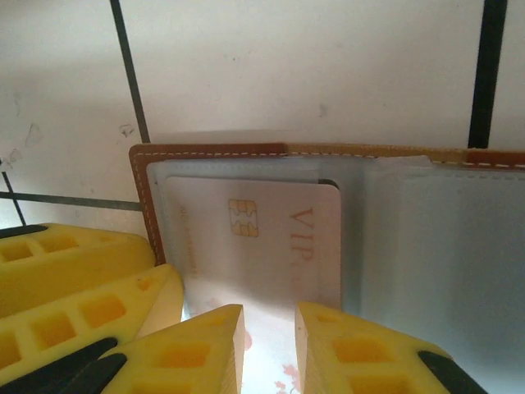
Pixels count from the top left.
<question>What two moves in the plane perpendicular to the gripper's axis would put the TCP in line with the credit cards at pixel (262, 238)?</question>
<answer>Left by 0.1 inches, up by 0.8 inches</answer>
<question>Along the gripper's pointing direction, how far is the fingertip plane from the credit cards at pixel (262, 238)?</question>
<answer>0.4 inches</answer>
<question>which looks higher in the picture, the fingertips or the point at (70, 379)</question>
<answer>The fingertips</answer>
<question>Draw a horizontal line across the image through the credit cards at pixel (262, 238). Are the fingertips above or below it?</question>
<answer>Below</answer>
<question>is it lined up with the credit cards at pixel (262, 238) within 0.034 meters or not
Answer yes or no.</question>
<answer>Yes</answer>
